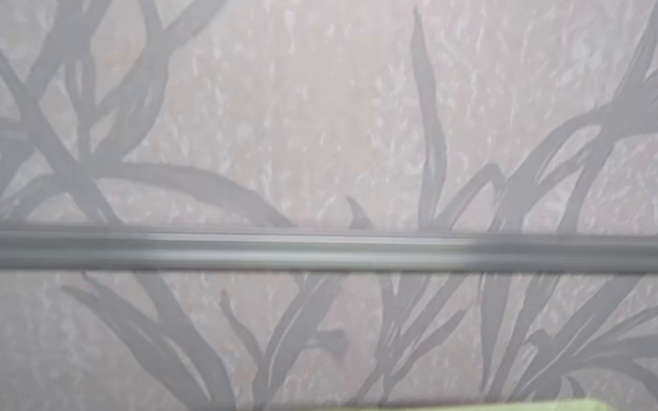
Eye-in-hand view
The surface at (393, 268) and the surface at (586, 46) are 0.274 m apart.
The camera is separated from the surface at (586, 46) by 0.531 m.
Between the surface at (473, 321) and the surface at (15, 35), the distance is 0.517 m.
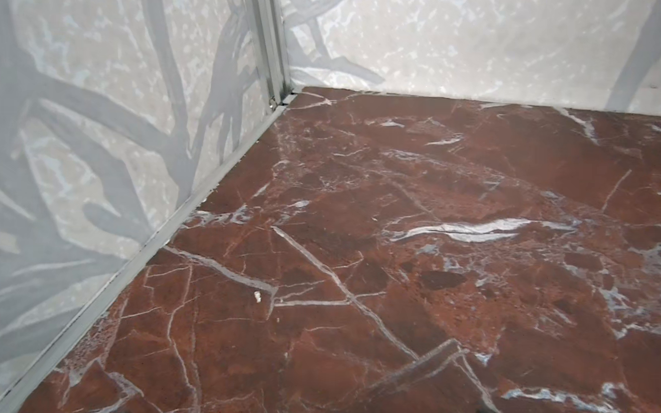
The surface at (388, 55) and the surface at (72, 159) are 0.353 m apart.
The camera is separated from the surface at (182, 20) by 0.340 m.
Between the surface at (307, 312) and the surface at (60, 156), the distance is 0.222 m.
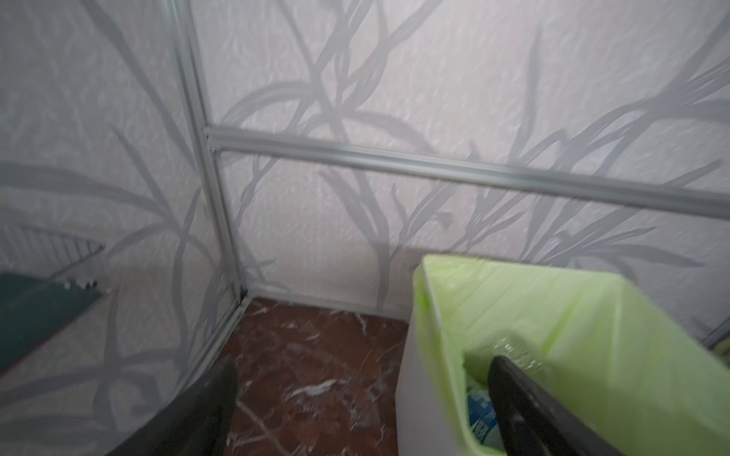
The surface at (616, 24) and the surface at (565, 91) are 0.091 m apart.
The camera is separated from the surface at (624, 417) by 0.318 m.
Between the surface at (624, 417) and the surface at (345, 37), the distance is 0.629 m.
